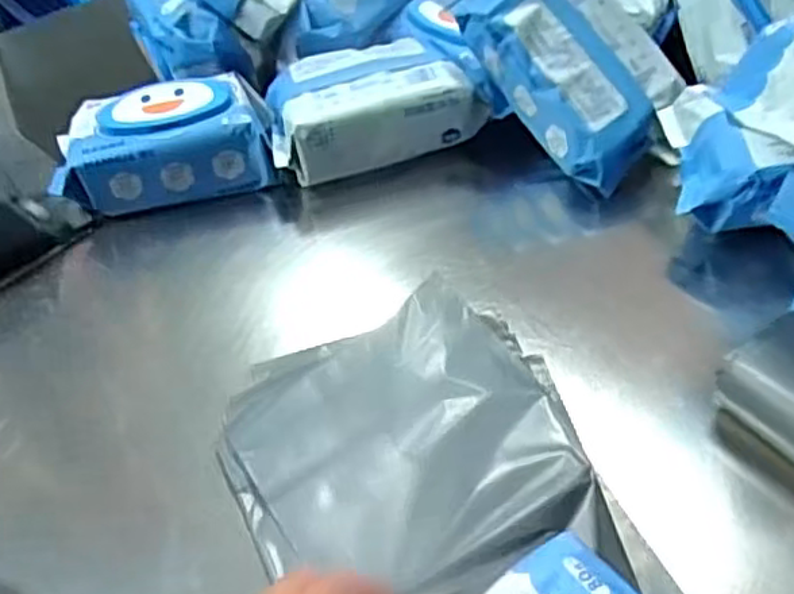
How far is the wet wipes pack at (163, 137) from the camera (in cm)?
72.6
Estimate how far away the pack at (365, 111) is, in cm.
72.7
